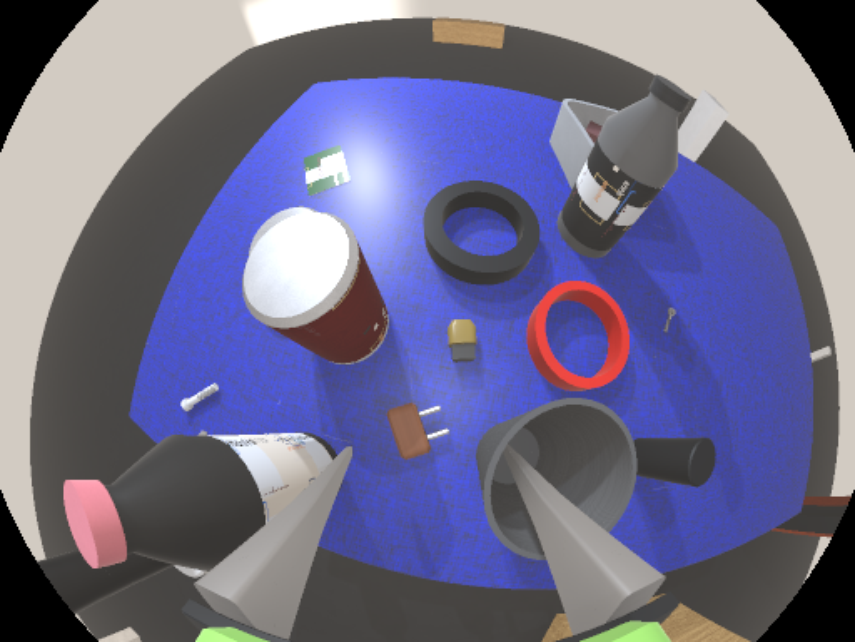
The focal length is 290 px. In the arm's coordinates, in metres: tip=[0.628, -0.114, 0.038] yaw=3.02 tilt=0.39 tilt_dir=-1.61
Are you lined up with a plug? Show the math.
Plug: pixel (461, 340)
Where the gripper would land: (430, 440)
Offset right in the picture ≈ 0.026 m
Offset up in the picture ≈ 0.077 m
Picture right, in the arm's axes = (cos(yaw), sin(yaw)) = (cos(3.02), sin(3.02)) = (-0.993, 0.121)
Picture up, in the arm's axes = (-sin(yaw), cos(yaw)) = (-0.121, -0.993)
Move = offset right × picture right + offset up × picture up = 0.026 × (-0.993, 0.121) + 0.077 × (-0.121, -0.993) = (-0.035, -0.073) m
Goal = tip + move = (0.628, -0.114) + (-0.035, -0.073) = (0.593, -0.187) m
Distance to move = √((-0.035)² + (-0.073)²) = 0.081 m
Lined up (within 0.02 m)? 0.081 ≥ 0.02, so no
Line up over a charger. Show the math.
Charger: pixel (411, 430)
Where the gripper would land: (430, 440)
Offset right in the picture ≈ -0.013 m
Offset up in the picture ≈ 0.009 m
Picture right, in the arm's axes = (cos(yaw), sin(yaw)) = (cos(3.02), sin(3.02)) = (-0.993, 0.121)
Picture up, in the arm's axes = (-sin(yaw), cos(yaw)) = (-0.121, -0.993)
Move = offset right × picture right + offset up × picture up = -0.013 × (-0.993, 0.121) + 0.009 × (-0.121, -0.993) = (0.012, -0.011) m
Goal = tip + move = (0.628, -0.114) + (0.012, -0.011) = (0.640, -0.125) m
Distance to move = √(0.012² + (-0.011)²) = 0.016 m
Lined up before the move (within 0.02 m)? 0.016 < 0.02, so yes
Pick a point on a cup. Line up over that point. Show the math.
Cup: pixel (565, 458)
Where the gripper would land: (430, 440)
Offset right in the picture ≈ 0.092 m
Offset up in the picture ≈ -0.016 m
Picture right, in the arm's axes = (cos(yaw), sin(yaw)) = (cos(3.02), sin(3.02)) = (-0.993, 0.121)
Picture up, in the arm's axes = (-sin(yaw), cos(yaw)) = (-0.121, -0.993)
Move = offset right × picture right + offset up × picture up = 0.092 × (-0.993, 0.121) + (-0.016) × (-0.121, -0.993) = (-0.089, 0.027) m
Goal = tip + move = (0.628, -0.114) + (-0.089, 0.027) = (0.539, -0.087) m
Distance to move = √((-0.089)² + 0.027²) = 0.093 m
Lined up before the move (within 0.02 m)? 0.093 ≥ 0.02, so no
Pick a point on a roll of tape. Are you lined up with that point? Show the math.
Roll of tape: pixel (470, 263)
Where the gripper would land: (430, 440)
Offset right in the picture ≈ 0.036 m
Offset up in the picture ≈ 0.140 m
Picture right, in the arm's axes = (cos(yaw), sin(yaw)) = (cos(3.02), sin(3.02)) = (-0.993, 0.121)
Picture up, in the arm's axes = (-sin(yaw), cos(yaw)) = (-0.121, -0.993)
Move = offset right × picture right + offset up × picture up = 0.036 × (-0.993, 0.121) + 0.140 × (-0.121, -0.993) = (-0.053, -0.135) m
Goal = tip + move = (0.628, -0.114) + (-0.053, -0.135) = (0.575, -0.249) m
Distance to move = √((-0.053)² + (-0.135)²) = 0.145 m
Lined up (within 0.02 m)? 0.145 ≥ 0.02, so no
